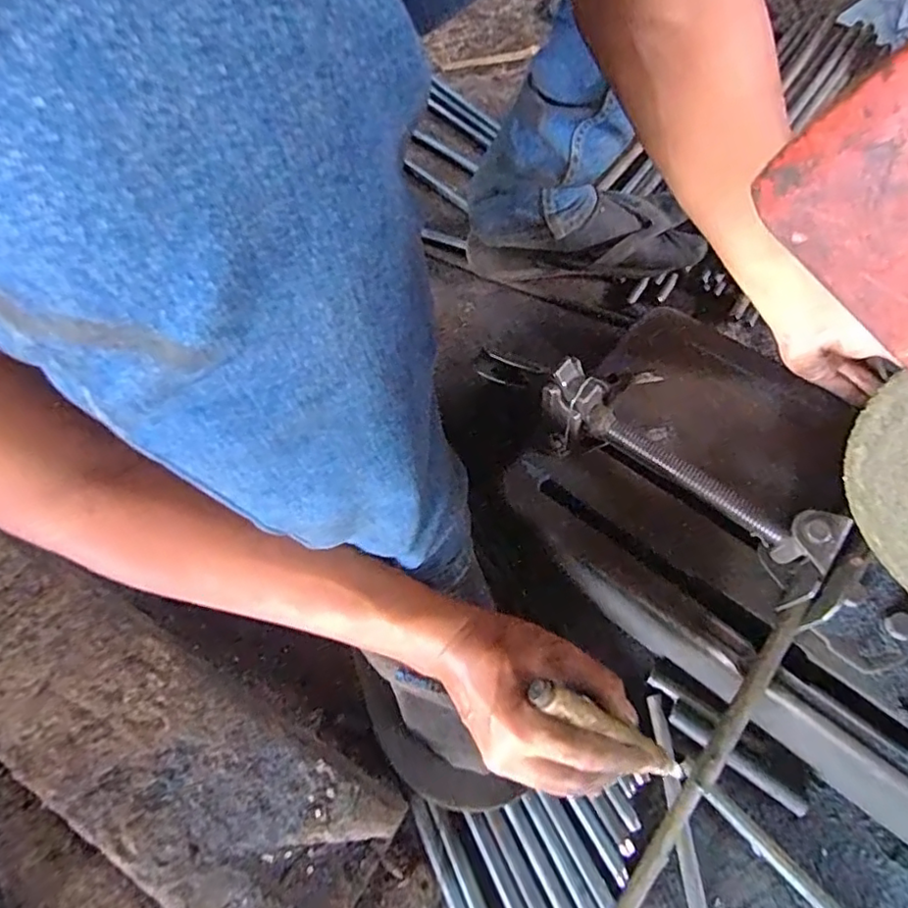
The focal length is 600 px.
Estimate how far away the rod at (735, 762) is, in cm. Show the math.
Endpoints: (670, 709), (809, 807)
Actual span ≈ 12.5 cm
Apparent span = √((809 - 670)² + (807 - 709)²) = 170 px
Depth = focal length · actual span / apparent span = 600 · 12.5 / 170 = 44.1 cm
